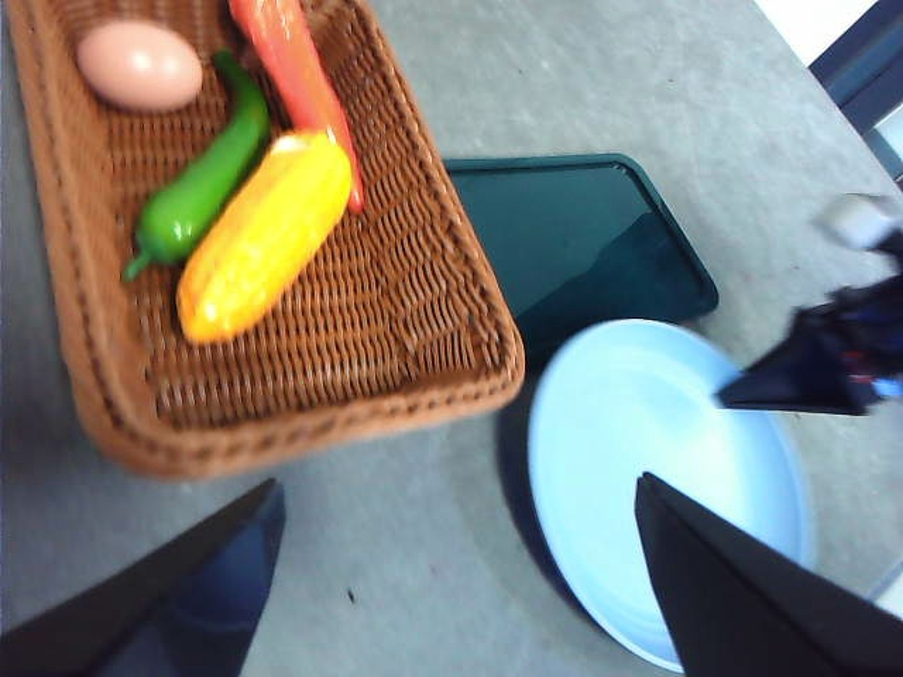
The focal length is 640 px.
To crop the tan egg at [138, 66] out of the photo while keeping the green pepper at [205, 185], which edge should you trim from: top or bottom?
top

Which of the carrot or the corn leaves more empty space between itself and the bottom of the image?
the carrot

